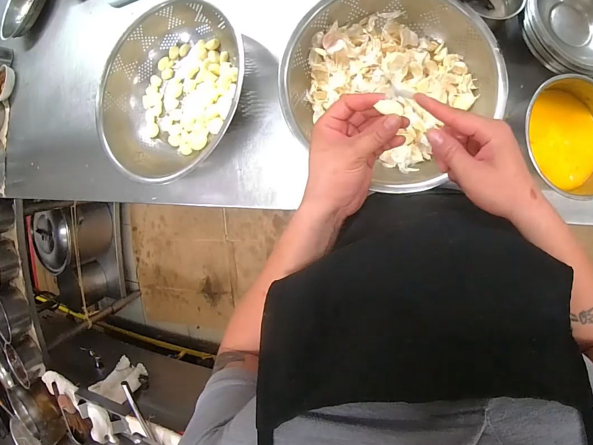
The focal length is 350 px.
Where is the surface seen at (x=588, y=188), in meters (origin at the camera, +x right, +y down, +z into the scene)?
(0.402, -0.049, 0.355)

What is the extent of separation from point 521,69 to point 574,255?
0.342 metres

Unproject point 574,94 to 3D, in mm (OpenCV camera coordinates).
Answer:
(398, -199, 363)

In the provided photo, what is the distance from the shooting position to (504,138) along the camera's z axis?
0.253 metres

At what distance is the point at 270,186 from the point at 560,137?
0.460 metres

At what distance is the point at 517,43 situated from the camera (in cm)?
41.4

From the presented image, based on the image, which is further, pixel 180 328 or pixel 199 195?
pixel 180 328

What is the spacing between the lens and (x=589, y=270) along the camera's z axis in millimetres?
255

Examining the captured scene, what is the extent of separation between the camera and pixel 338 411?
0.202 metres

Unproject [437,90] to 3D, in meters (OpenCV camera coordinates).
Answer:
(0.192, -0.190, 0.434)

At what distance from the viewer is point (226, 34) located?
50.8cm

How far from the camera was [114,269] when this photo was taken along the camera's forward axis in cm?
142.4

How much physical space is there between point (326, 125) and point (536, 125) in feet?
1.053

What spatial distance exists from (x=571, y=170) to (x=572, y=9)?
265 mm

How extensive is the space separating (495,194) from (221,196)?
17.04 inches

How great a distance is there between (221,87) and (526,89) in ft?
1.607

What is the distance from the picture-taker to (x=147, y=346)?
4.603 ft

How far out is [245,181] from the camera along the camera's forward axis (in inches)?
22.04

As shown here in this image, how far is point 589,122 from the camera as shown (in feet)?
1.196
